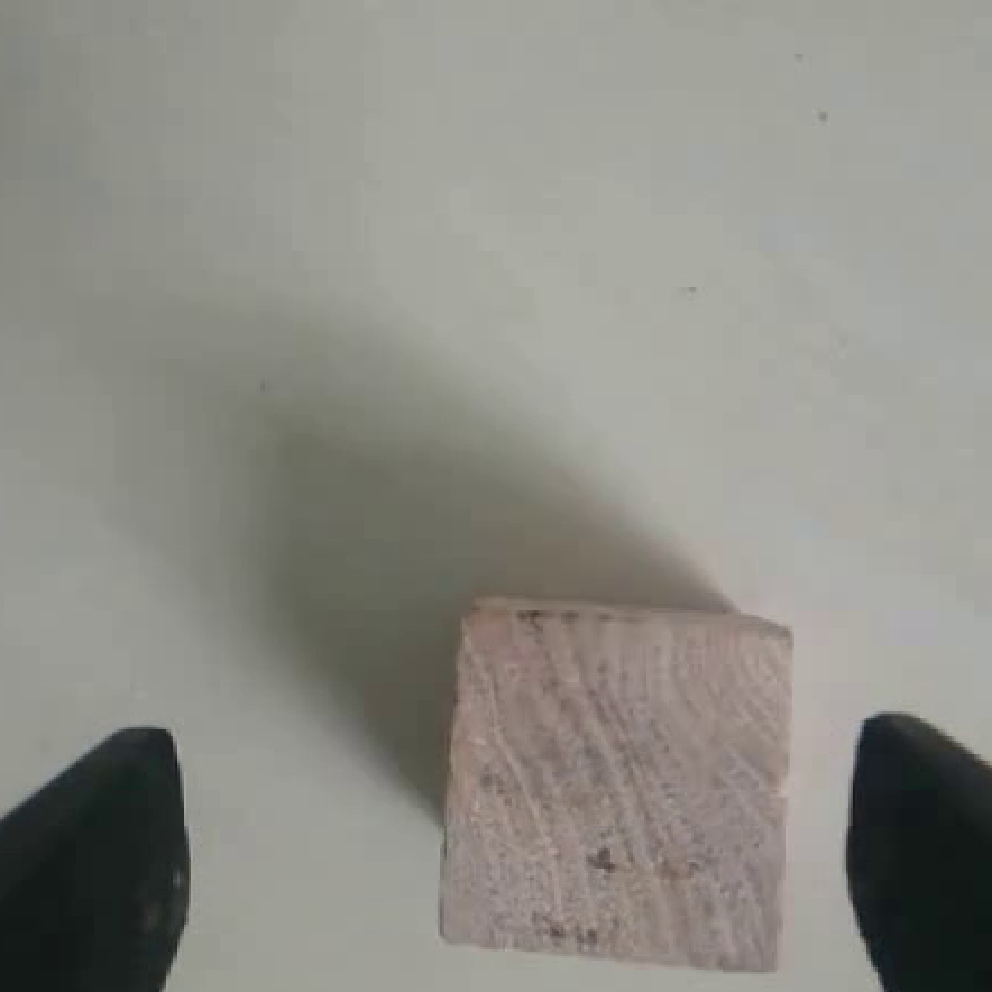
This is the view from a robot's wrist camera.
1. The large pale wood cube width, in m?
0.048 metres
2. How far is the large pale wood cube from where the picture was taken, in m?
0.163 metres
